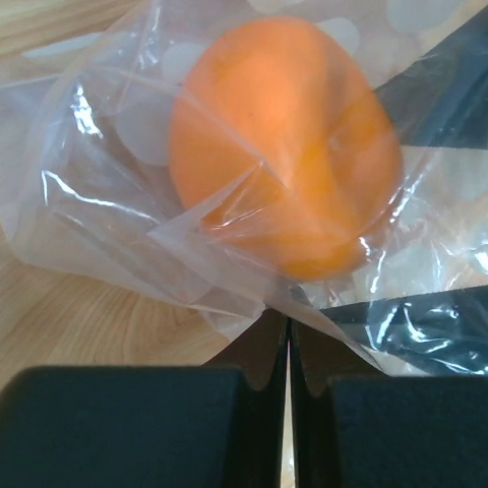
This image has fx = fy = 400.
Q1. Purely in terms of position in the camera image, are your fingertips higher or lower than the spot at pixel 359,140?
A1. lower

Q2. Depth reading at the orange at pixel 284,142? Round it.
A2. 13 centimeters

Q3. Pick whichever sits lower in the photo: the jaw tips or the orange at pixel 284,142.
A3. the jaw tips

